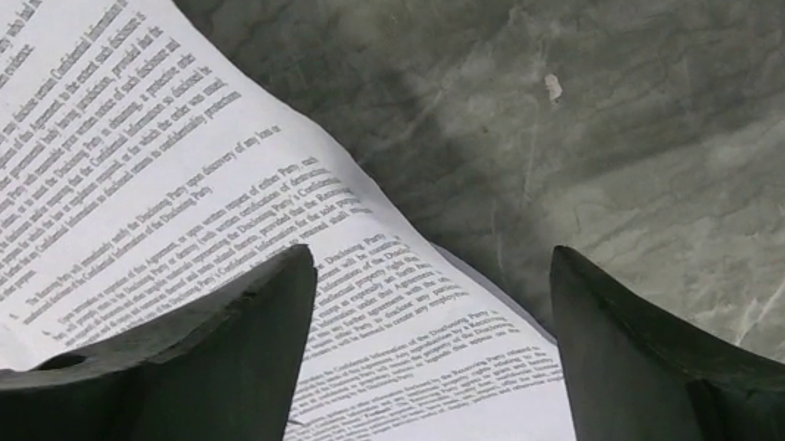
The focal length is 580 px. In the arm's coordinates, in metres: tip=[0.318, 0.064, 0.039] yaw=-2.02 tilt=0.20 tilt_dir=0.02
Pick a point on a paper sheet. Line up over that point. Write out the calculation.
Paper sheet: at (140, 175)
Where the gripper would land: (442, 193)
Error right in the image ≈ -0.090 m
Error up in the image ≈ 0.004 m
Image right, in the arm's axes = (cos(yaw), sin(yaw)) = (cos(-2.02), sin(-2.02)) = (-0.434, -0.901)
Image up, in the arm's axes = (-sin(yaw), cos(yaw)) = (0.901, -0.434)
Move = error right × image right + error up × image up = -0.090 × (-0.434, -0.901) + 0.004 × (0.901, -0.434) = (0.043, 0.079) m
New position = tip + move = (0.318, 0.064) + (0.043, 0.079) = (0.361, 0.143) m
Distance to move = √(0.043² + 0.079²) = 0.090 m
Already lined up (within 0.02 m)? 0.090 ≥ 0.02, so no
